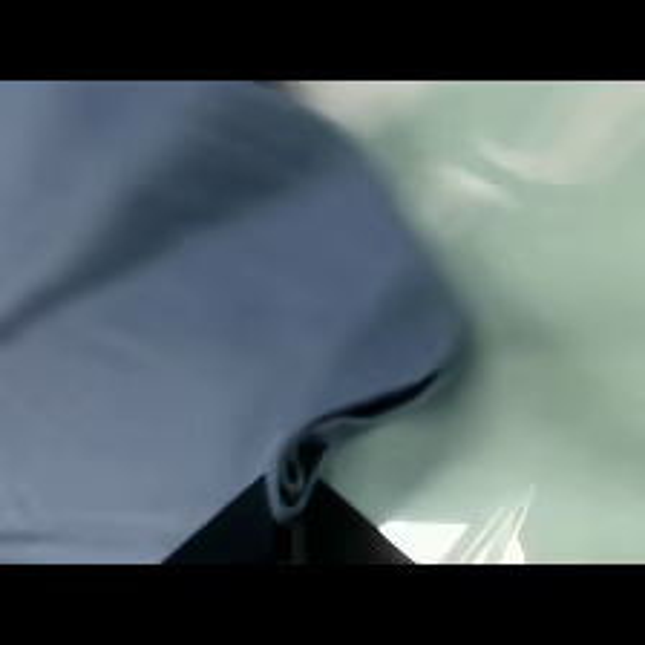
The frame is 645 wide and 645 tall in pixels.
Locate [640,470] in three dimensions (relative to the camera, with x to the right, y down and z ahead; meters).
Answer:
(0.080, 0.025, 0.147)

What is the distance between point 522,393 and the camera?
157 mm

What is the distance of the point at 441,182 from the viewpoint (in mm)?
146

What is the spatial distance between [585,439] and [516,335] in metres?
0.029

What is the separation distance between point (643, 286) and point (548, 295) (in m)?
0.019

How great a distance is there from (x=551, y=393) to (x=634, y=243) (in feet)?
0.132

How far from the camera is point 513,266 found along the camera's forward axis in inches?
5.66

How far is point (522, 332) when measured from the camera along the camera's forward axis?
0.150 metres

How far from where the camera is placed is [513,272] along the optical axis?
0.474 ft

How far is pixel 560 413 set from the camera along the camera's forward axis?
0.153 meters

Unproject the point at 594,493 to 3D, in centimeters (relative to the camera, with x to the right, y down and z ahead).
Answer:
(7.5, 3.2, 15.8)

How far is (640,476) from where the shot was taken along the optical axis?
0.148 metres

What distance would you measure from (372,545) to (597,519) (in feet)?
0.202

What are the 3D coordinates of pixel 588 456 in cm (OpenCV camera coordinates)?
(7.2, 2.3, 15.4)

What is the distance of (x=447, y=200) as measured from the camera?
0.482 ft

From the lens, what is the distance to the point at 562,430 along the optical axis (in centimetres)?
15.5

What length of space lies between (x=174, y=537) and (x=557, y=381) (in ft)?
0.509

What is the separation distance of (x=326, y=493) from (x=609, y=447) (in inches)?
2.65
